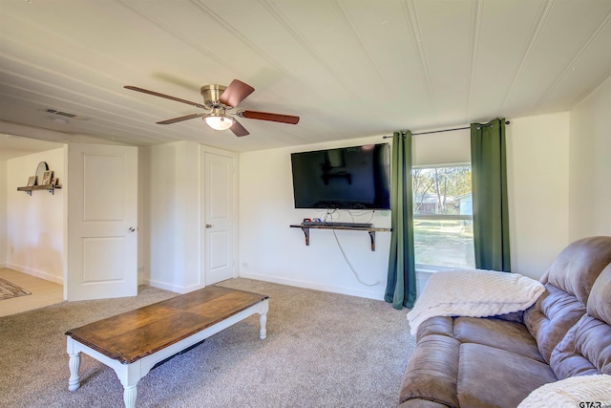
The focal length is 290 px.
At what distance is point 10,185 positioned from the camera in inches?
209

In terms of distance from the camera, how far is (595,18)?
1.42 meters

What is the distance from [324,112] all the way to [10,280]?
5.48m

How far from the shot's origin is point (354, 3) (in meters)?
1.29

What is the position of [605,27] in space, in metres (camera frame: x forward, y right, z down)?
(1.49, 1.53, -0.90)

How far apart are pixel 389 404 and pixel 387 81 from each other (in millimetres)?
2152

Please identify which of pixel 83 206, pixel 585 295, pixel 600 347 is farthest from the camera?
pixel 83 206

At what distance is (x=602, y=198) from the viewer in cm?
224

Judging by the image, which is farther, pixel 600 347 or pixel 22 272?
pixel 22 272

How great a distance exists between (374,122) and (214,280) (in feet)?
10.7

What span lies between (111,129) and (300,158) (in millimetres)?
2296

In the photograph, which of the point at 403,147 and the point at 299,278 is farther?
the point at 299,278

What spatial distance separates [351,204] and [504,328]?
2.17 metres

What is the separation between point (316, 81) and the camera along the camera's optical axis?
83.3 inches

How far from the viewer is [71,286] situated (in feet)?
11.8

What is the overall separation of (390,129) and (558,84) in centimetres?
154

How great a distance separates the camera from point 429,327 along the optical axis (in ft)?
6.16

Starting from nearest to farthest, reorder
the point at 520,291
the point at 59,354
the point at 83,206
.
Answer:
the point at 520,291 → the point at 59,354 → the point at 83,206

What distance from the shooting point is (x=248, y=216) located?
4.82 m

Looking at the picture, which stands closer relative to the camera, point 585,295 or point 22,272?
point 585,295

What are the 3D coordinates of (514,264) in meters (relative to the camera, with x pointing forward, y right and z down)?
(3.08, 2.21, 0.64)

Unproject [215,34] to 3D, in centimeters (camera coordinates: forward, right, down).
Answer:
(153, -47, -89)

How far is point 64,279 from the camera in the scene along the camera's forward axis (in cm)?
359
